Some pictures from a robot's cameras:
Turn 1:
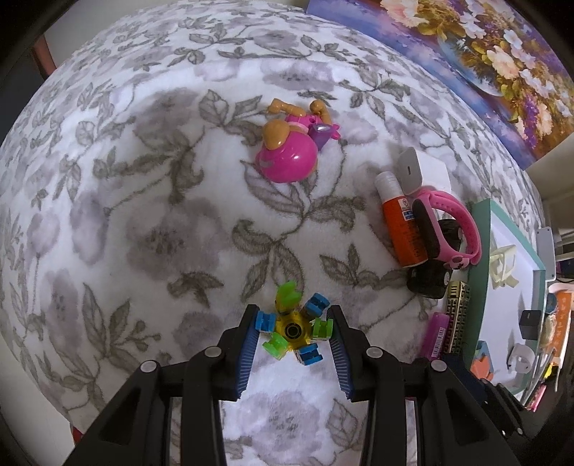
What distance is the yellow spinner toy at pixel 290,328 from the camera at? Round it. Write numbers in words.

Ten centimetres.

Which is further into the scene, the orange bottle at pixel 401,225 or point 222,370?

The orange bottle at pixel 401,225.

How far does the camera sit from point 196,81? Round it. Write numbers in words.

Fifteen centimetres.

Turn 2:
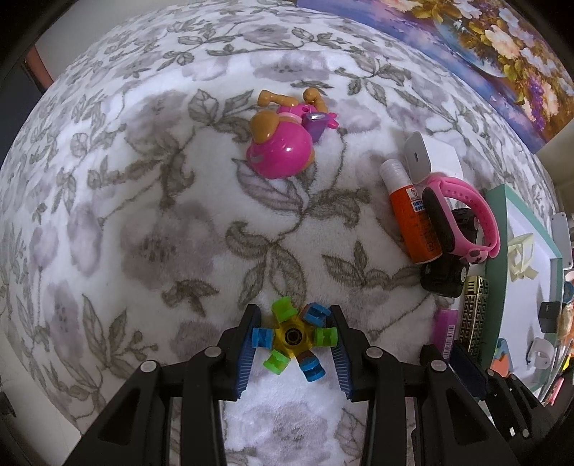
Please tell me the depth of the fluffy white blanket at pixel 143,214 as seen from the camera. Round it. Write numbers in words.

Twelve centimetres.

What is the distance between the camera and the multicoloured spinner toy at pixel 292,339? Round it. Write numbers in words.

Eleven centimetres.

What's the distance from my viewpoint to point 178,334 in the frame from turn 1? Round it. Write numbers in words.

Twelve centimetres.

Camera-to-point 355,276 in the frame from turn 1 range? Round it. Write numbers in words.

Fifteen centimetres.

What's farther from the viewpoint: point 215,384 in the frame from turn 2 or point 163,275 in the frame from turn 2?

Point 163,275 in the frame from turn 2.

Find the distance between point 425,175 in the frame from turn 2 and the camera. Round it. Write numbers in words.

Thirteen centimetres.

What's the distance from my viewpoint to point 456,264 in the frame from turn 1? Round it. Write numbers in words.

Twelve centimetres.

